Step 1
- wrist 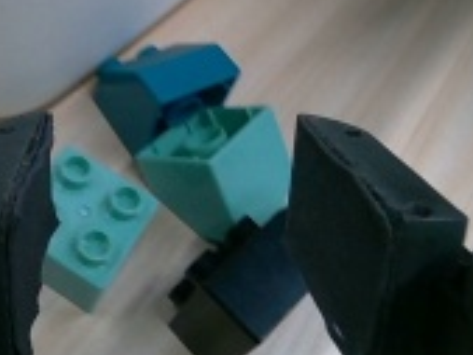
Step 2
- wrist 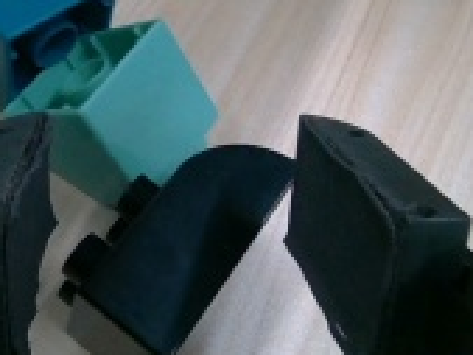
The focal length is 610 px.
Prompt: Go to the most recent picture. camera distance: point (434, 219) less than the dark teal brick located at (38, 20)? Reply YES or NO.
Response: YES.

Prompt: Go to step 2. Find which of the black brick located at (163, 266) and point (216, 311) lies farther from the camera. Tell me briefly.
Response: It would be point (216, 311).

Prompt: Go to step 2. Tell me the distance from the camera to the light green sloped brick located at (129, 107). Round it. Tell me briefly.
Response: The depth is 12 centimeters.

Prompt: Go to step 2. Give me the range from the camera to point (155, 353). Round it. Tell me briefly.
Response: Depth: 10 centimeters.

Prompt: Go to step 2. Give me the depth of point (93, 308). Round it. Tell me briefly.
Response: About 10 centimeters.

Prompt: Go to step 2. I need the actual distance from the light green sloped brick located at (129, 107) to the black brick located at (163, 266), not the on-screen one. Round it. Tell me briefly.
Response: approx 4 centimeters

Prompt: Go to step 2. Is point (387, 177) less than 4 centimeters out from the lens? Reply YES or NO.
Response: NO.

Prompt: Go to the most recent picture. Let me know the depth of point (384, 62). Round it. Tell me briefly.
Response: About 19 centimeters.

